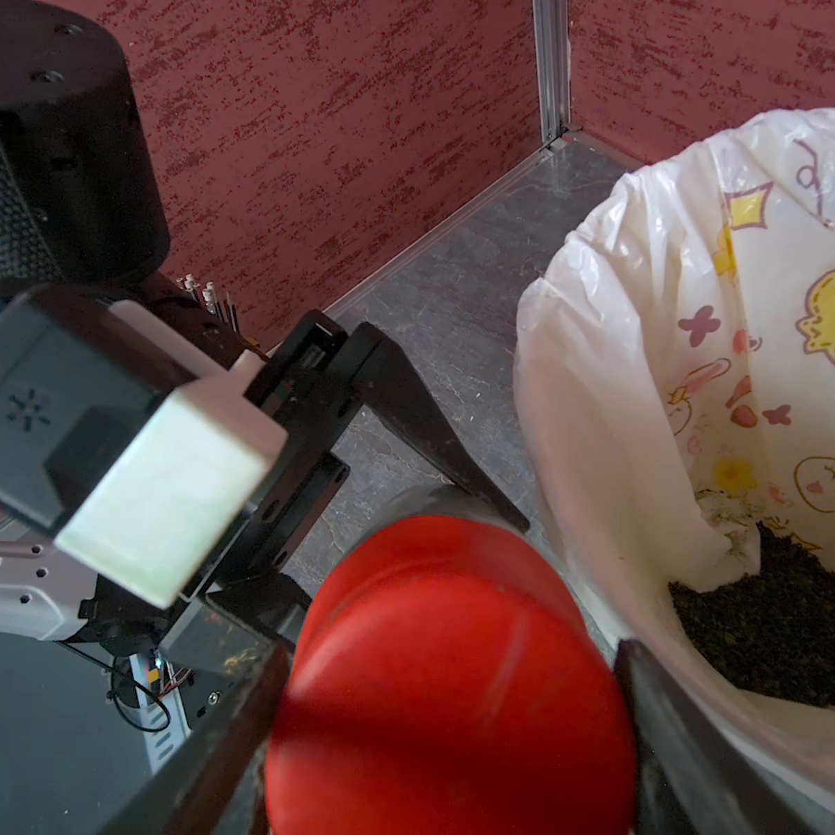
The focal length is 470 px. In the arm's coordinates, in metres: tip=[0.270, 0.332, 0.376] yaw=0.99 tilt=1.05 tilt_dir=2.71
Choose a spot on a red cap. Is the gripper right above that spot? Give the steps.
Red cap: pixel (453, 650)
Going straight down, the gripper lands at: (449, 676)
Gap right in the image ≈ 0.007 m
Gap up in the image ≈ 0.001 m
Image right, in the arm's axes = (cos(yaw), sin(yaw)) = (cos(0.99), sin(0.99)) = (0.549, 0.836)
Image up, in the arm's axes = (-sin(yaw), cos(yaw)) = (-0.836, 0.549)
Move = gap right * image right + gap up * image up = 0.007 * (0.549, 0.836) + 0.001 * (-0.836, 0.549) = (0.003, 0.006) m
Goal = tip + move = (0.270, 0.332) + (0.003, 0.006) = (0.273, 0.338) m
Distance to move = sqrt(0.003^2 + 0.006^2) = 0.007 m
Lined up (within 0.02 m)? 0.007 < 0.02, so yes
